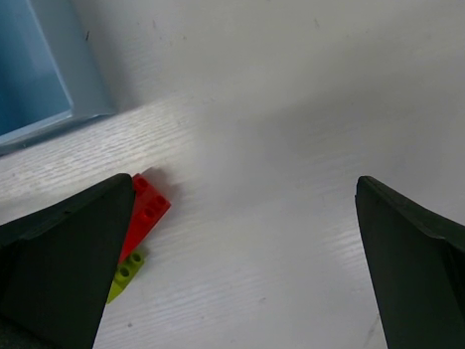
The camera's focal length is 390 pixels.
Input: For the light blue bin at column 1, row 48, what's the left/right correction for the gripper?
Output: 17 cm to the left
Input: Distance of the red brick at column 148, row 205 from the gripper fingertips?
Output: 12 cm
Input: Please estimate how far the light blue bin at column 1, row 48 lies ahead of the gripper tips along its pointing axis.
Output: 13 cm
